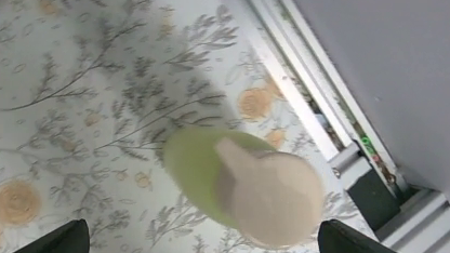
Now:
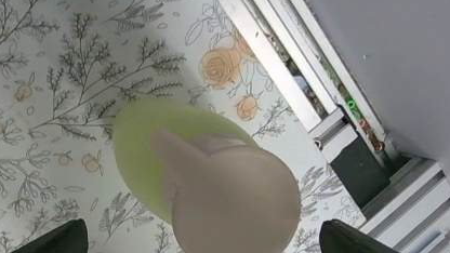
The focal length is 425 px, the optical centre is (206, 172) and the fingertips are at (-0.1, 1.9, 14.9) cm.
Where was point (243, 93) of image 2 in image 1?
[272, 126]
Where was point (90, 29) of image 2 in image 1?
[149, 70]
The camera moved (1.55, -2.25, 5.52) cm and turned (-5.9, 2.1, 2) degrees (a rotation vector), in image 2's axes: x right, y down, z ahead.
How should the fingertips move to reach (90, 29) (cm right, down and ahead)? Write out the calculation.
Match in image 1: (149, 70)
Lens distortion: small
Corrected for the turn = (149, 70) rotated by (5.9, -2.1, -2) degrees = (127, 24)
Parallax in x = 127 - 90 = 37 px
Pixels from centre = 127 - 206 = -79 px
Depth = (focal length * move right - pixels from centre * move ahead) / parallax = (425 * 1.55 - (-79) * 5.52) / 37 = (658.75 - (-436.08)) / 37 = 1094.83 / 37 = 29.6 cm
Right of the camera = (x - centre x) * depth / focal length = (90 - 206) * 29.6 / 425 = -8.1 cm
Down from the camera = (y - centre y) * depth / focal length = (29 - 172) * 29.6 / 425 = -10.0 cm
Offset = (right, down, depth) - fingertips = (-8.1, -10.0, 29.6) - (-0.1, 1.9, 14.9) = (-8.0, -11.9, 14.7) cm
Between the fingers? no
